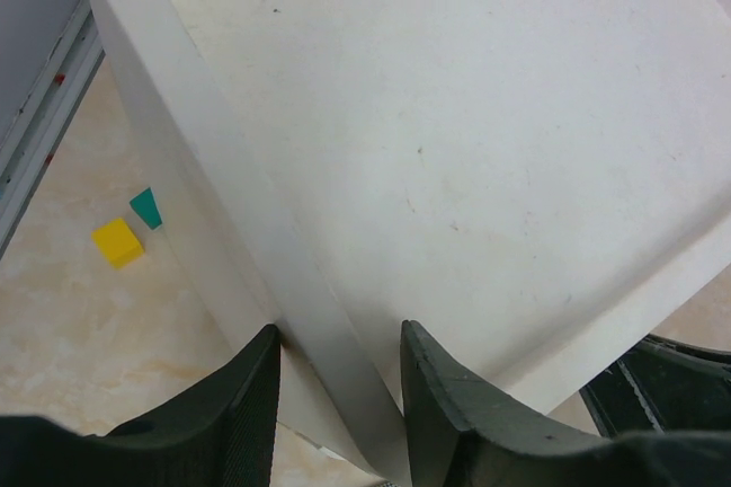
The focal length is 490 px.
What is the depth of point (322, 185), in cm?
16.2
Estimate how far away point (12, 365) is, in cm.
33.4
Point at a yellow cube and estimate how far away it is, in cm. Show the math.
Location: (114, 237)
Edges: (106, 226), (129, 260)
Span in the image = √((129 − 106)² + (260 − 226)²) = 41 px
Physical span ≈ 2.9 cm
Distance = focal length × physical span ÷ span in the image = 490 × 2.9 ÷ 41 = 34.7 cm
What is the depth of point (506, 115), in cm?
18.1
